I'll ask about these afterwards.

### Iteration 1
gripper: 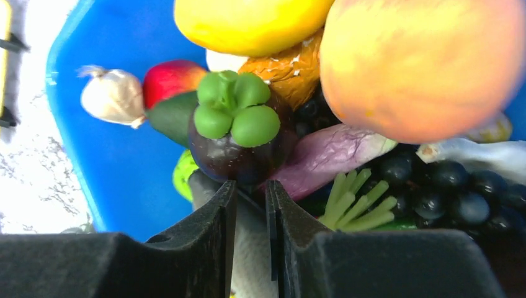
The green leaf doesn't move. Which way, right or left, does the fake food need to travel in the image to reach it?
left

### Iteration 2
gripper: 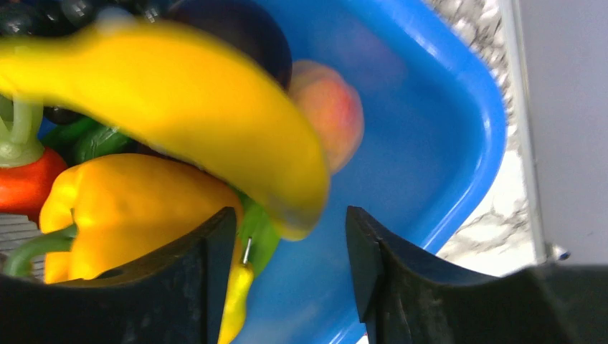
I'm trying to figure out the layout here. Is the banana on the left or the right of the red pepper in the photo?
right
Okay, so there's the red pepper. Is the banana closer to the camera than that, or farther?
closer
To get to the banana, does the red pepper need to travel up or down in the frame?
up
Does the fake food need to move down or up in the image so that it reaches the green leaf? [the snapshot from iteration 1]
down
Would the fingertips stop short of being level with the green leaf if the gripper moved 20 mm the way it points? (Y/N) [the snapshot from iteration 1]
N.
